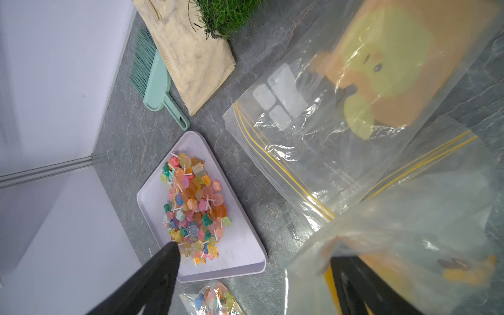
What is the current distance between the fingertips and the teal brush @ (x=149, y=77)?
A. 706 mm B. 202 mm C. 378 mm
C
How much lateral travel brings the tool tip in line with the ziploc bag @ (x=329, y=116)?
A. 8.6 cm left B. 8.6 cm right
B
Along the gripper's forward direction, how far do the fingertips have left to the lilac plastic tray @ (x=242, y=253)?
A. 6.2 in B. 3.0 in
A
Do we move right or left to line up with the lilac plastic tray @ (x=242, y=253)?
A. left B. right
A
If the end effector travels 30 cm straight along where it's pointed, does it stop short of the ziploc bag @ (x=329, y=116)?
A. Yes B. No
B
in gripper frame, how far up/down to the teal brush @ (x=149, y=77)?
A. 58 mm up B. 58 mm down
A
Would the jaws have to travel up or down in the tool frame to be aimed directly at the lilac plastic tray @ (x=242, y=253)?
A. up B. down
B
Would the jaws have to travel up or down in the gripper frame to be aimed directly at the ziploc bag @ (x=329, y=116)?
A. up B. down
A
